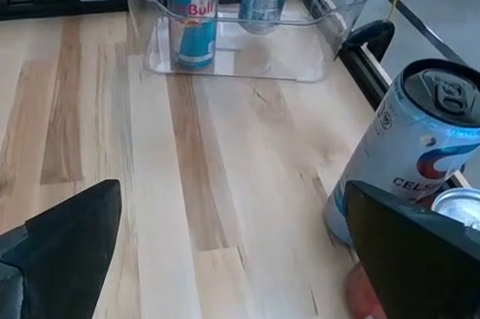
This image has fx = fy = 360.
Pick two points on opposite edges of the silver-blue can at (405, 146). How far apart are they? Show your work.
True size: about 15.8 cm
Edge pixels: (329, 228), (476, 71)
Apparent size = sqrt((476 - 329)^2 + (228 - 71)^2) = 215 px
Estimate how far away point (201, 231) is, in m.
0.310
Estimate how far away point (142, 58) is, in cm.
45.6
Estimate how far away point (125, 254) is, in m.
0.295
